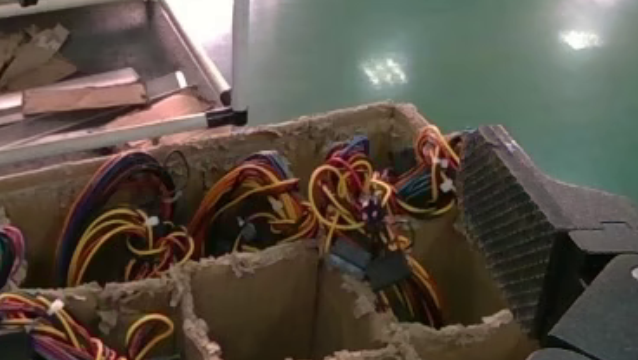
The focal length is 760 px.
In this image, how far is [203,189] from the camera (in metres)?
0.50

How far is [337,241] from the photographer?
447mm

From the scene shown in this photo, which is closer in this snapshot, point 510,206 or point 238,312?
point 510,206

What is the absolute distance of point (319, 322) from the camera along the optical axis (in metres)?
0.48

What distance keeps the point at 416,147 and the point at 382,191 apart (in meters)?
0.07

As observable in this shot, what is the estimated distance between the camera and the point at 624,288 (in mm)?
108

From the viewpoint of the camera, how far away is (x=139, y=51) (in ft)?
5.24

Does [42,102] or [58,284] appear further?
[42,102]

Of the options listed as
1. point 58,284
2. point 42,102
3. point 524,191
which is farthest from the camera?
point 42,102

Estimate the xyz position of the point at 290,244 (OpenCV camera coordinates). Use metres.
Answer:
(-0.019, 0.038, 0.456)

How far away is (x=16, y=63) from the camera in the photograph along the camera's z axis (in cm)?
149.5

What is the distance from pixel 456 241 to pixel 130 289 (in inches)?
8.12

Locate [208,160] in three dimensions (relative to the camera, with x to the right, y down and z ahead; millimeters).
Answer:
(-73, -13, 497)

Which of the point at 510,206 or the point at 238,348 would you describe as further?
the point at 238,348

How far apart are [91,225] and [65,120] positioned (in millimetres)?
974

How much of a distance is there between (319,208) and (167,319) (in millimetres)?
106

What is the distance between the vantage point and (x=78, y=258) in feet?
1.45

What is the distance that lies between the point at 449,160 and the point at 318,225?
0.09 m

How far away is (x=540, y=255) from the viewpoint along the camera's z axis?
5.00 inches

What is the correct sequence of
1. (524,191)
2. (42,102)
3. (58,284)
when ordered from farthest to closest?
(42,102), (58,284), (524,191)

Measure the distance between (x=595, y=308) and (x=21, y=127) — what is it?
135.4 cm

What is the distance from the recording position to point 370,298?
432 millimetres

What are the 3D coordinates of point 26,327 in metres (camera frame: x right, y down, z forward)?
(-0.140, 0.072, 0.351)
